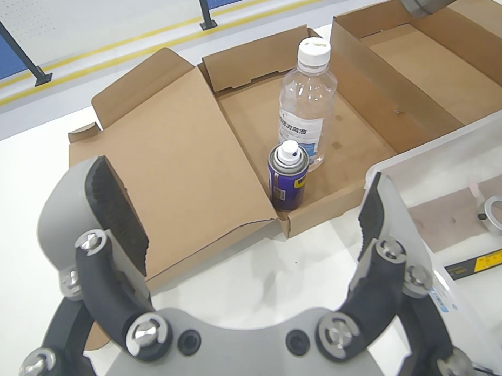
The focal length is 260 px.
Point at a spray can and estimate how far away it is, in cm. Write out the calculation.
Position in the image: (288, 161)
Endpoints: (269, 175), (305, 175)
Size in pixels = 305 - 269 = 36 px
Real size ≈ 3.9 cm
Distance from the camera = focal length * real size / size in pixels = 260 * 3.9 / 36 = 28.2 cm
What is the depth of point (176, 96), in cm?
42.3
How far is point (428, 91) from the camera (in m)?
0.435
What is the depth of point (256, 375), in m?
0.054
